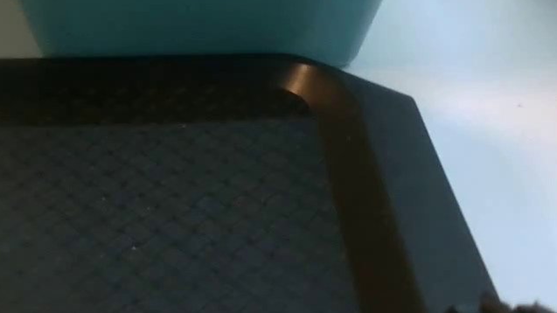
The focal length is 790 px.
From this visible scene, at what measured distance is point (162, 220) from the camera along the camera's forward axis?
330 mm

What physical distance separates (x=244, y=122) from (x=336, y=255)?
0.303 ft

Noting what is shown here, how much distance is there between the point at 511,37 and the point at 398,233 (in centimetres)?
23.3

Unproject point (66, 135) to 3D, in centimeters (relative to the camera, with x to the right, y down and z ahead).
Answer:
(-10.1, -1.0, 36.9)

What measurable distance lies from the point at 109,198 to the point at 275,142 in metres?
0.085

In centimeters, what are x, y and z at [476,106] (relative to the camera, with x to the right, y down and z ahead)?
(10.6, -2.7, 44.0)

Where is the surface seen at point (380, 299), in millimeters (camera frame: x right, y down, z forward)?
(38, 53, 298)

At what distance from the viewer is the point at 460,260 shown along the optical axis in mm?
296

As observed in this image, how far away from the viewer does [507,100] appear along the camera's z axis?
0.446 meters

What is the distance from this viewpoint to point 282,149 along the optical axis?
1.223 feet

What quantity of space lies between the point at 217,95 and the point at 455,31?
174 mm

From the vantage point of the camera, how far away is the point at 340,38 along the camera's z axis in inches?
17.32

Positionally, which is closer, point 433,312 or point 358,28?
point 433,312

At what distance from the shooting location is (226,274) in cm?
31.0

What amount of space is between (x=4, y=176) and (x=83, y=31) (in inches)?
4.19

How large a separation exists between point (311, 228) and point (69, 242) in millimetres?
100

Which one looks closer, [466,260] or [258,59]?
[466,260]

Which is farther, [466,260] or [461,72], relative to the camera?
[461,72]

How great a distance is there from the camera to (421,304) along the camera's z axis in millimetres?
280

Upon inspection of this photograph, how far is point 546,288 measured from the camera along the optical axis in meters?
0.343

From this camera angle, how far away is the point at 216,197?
344mm
